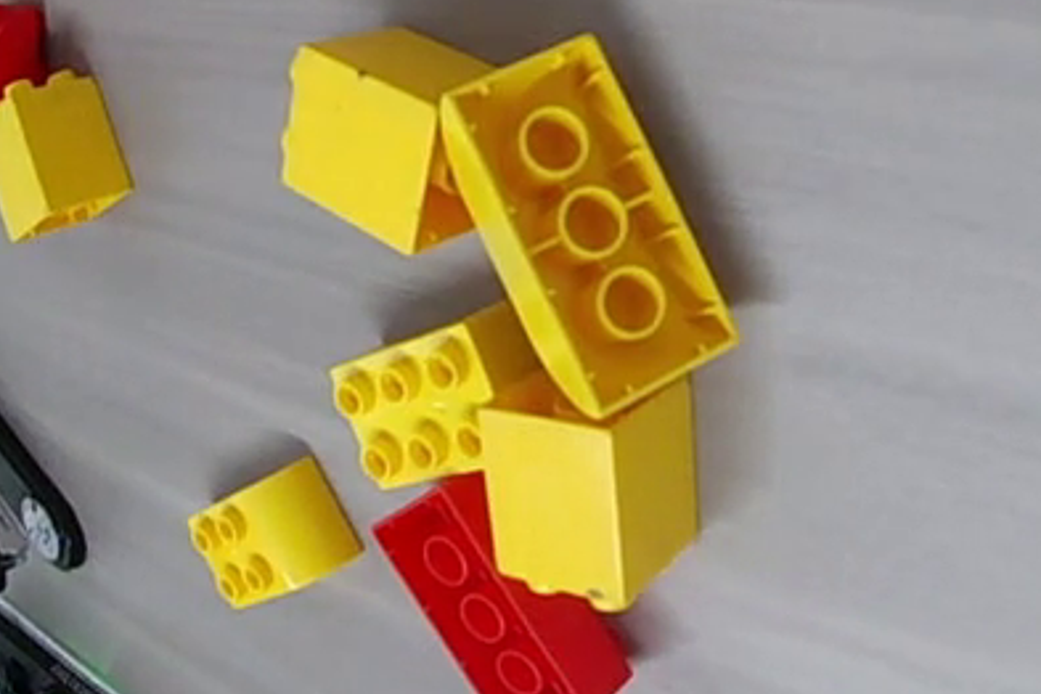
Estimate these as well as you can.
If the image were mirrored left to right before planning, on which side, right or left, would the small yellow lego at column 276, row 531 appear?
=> Right
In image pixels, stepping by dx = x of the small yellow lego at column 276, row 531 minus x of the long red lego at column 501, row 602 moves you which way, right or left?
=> Left
